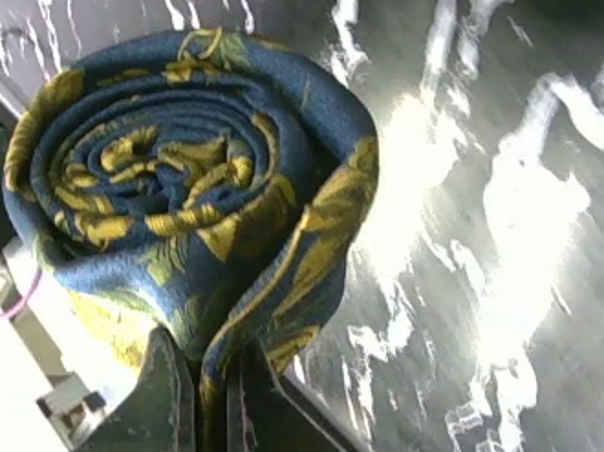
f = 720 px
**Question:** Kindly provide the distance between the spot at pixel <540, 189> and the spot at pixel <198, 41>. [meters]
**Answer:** 0.102 m.

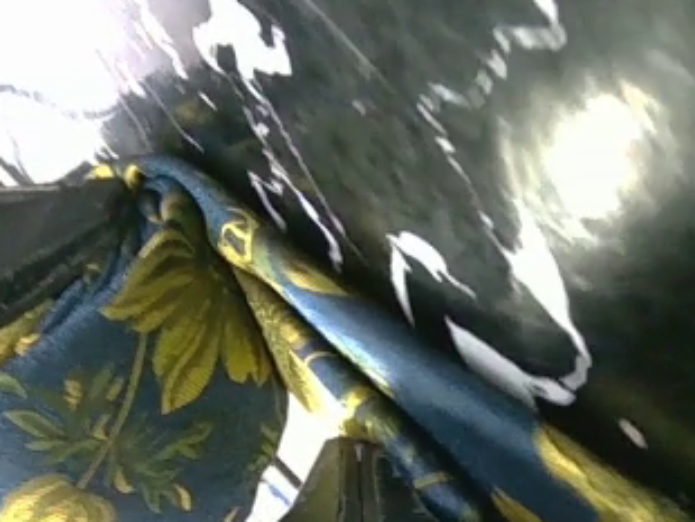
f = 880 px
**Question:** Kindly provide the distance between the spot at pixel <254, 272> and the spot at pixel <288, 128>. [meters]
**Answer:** 0.039 m.

